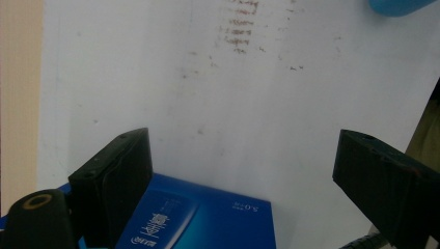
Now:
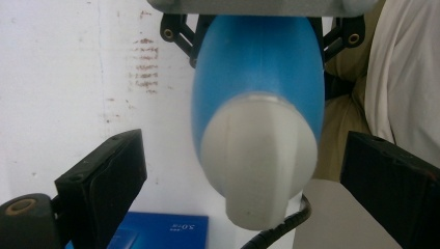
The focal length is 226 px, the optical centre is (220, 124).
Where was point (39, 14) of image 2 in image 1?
out of view
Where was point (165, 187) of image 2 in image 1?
[230, 160]
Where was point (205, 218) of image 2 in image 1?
[268, 203]
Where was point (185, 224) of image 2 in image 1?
[248, 205]
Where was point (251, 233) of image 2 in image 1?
[314, 231]
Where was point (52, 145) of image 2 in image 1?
[120, 94]
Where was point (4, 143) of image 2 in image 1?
[74, 84]
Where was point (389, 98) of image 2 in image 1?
out of view
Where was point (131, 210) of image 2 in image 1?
[187, 179]
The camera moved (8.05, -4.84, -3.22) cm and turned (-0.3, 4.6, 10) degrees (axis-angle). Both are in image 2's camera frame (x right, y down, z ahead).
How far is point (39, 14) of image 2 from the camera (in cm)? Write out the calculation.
In image 1: out of view, so can't triangulate
Depth ~ 29.3 cm
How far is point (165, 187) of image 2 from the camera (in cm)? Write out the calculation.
In image 1: (230, 160)
Lens distortion: small
Corrected for the turn = (230, 160) rotated by (0.3, -4.6, -10) degrees = (218, 158)
Disparity in x = 218 - 165 = 53 px
Pixels from centre = 218 - 220 = -2 px
Depth = (focal length * move right - pixels from centre * move ahead) / disparity = (226 * 8.05 - (-2) * (-3.22)) / 53 = (1819.3 - 6.44) / 53 = 1812.86 / 53 = 34.2 cm
